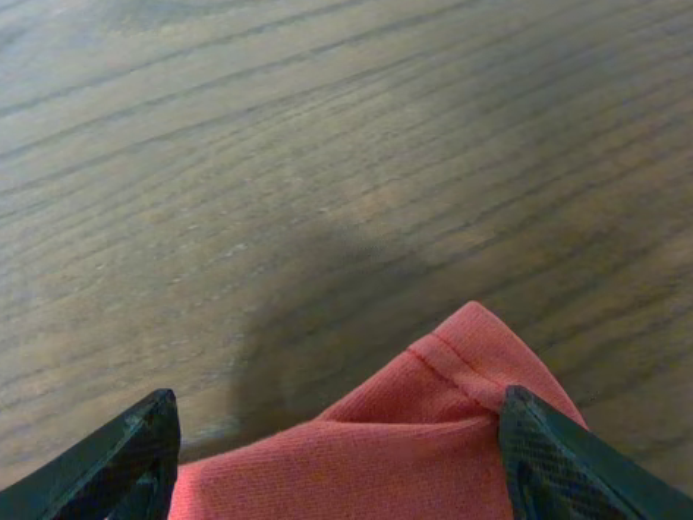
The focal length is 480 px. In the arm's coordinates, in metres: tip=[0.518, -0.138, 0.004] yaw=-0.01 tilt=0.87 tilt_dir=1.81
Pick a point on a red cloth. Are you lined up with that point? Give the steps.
Red cloth: pixel (394, 459)
Going straight down, the gripper lands at: (350, 431)
Offset right in the image ≈ 0.009 m
Offset up in the image ≈ -0.005 m
Image right, in the arm's axes = (cos(yaw), sin(yaw)) = (cos(-0.01), sin(-0.01)) = (1.000, -0.010)
Image up, in the arm's axes = (-sin(yaw), cos(yaw)) = (0.010, 1.000)
Move = offset right × image right + offset up × image up = 0.009 × (1.000, -0.010) + (-0.005) × (0.010, 1.000) = (0.009, -0.005) m
New position = tip + move = (0.518, -0.138) + (0.009, -0.005) = (0.527, -0.143) m
Distance to move = √(0.009² + (-0.005)²) = 0.010 m
Lined up (within 0.02 m)? 0.010 < 0.02, so yes
